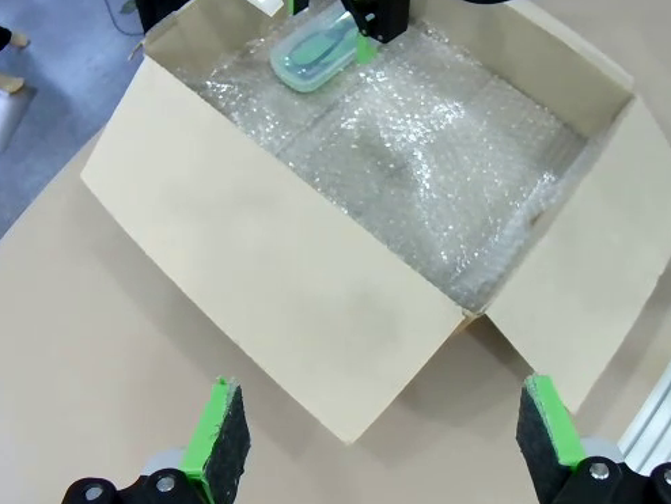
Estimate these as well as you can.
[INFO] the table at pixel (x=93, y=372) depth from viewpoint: 41.0 centimetres
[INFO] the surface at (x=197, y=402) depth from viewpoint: 40.0 centimetres
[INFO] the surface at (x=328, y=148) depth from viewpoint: 45.1 centimetres
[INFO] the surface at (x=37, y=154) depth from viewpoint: 154.0 centimetres
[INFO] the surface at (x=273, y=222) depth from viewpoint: 34.8 centimetres
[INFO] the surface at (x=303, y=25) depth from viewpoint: 48.3 centimetres
